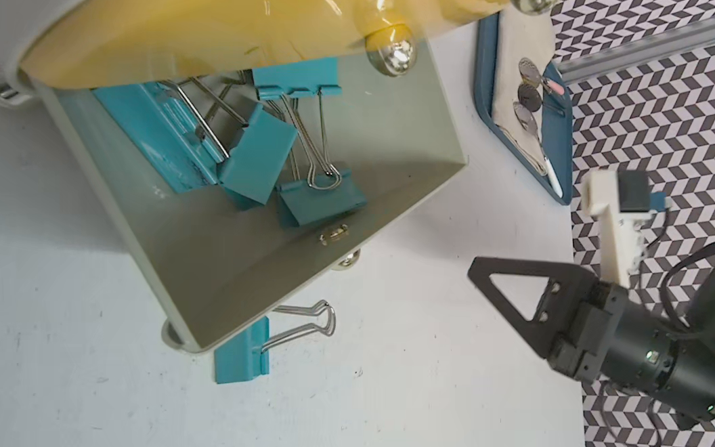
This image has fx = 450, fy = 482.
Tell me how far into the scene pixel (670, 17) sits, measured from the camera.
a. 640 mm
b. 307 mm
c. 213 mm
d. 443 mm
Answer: a
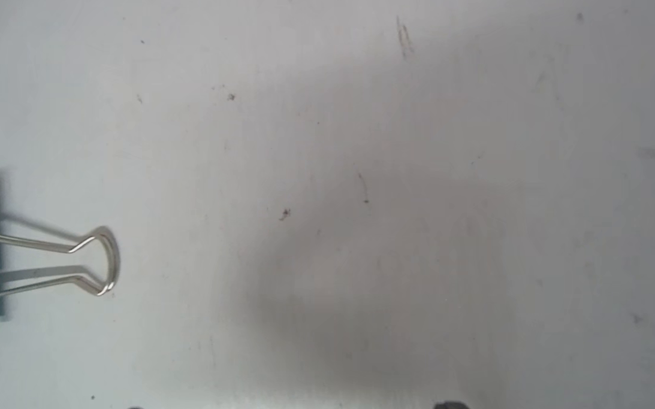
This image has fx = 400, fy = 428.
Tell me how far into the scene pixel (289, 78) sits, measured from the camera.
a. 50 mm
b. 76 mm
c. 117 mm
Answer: c
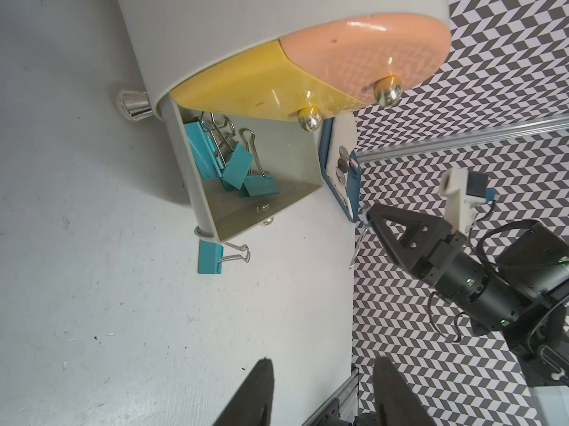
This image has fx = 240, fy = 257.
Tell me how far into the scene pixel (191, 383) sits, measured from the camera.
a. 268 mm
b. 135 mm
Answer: a
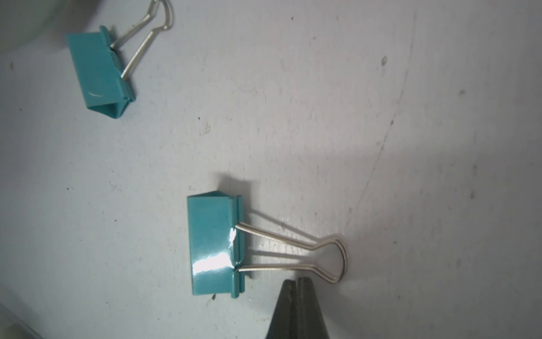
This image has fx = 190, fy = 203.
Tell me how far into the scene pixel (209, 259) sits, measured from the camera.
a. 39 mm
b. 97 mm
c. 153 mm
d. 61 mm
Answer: b
